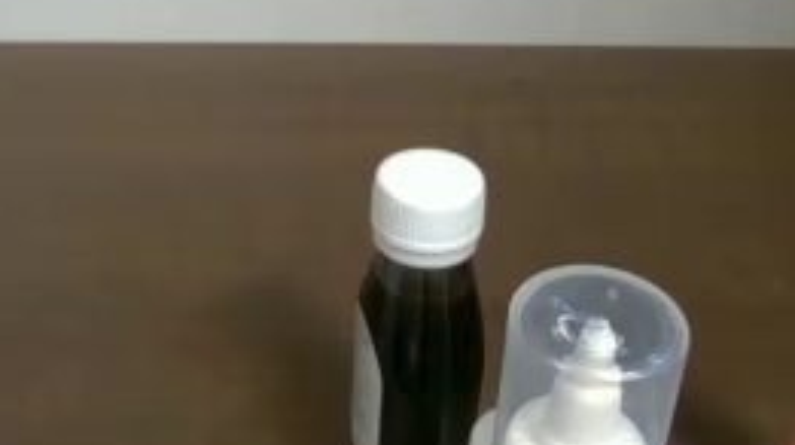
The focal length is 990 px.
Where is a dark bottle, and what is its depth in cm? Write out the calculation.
Position in the image: (415, 342)
Endpoints: (354, 332), (482, 338)
Size in pixels = √((482 − 354)² + (338 − 332)²) = 128 px
True size ≈ 3.6 cm
Depth = focal length × true size / size in pixels = 990 × 3.6 / 128 = 27.8 cm
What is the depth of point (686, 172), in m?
0.491
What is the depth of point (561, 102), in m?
0.557
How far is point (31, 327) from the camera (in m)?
0.386
